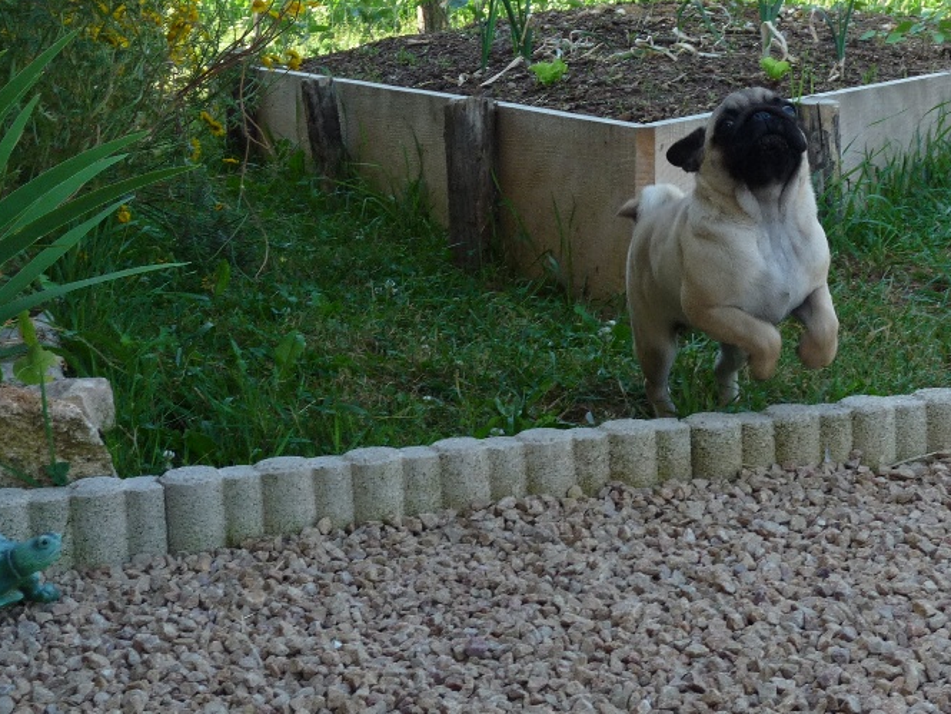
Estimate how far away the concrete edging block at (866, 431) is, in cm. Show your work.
Endpoints: (864, 395), (882, 466)
True size ≈ 22.2 cm
Apparent size = √((882 - 864)² + (466 - 395)²) = 73 px
Focal length ≈ 1260 px
Depth = focal length · true size / apparent size = 1260 · 22.2 / 73 = 383.2 cm
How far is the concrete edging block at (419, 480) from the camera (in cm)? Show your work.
Endpoints: (419, 446), (425, 513)
True size ≈ 18.9 cm
Apparent size = √((425 - 419)² + (513 - 446)²) = 67 px
Depth = focal length · true size / apparent size = 1260 · 18.9 / 67 = 355.4 cm
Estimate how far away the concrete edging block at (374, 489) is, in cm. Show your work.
Endpoints: (373, 447), (373, 520)
True size ≈ 20.3 cm
Apparent size = 520 - 447 = 73 px
Depth = focal length · true size / apparent size = 1260 · 20.3 / 73 = 350.4 cm
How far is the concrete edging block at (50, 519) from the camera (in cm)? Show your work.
Endpoints: (55, 487), (62, 569)
True size ≈ 21.2 cm
Apparent size = √((62 - 55)² + (569 - 487)²) = 82 px
Depth = focal length · true size / apparent size = 1260 · 21.2 / 82 = 325.8 cm
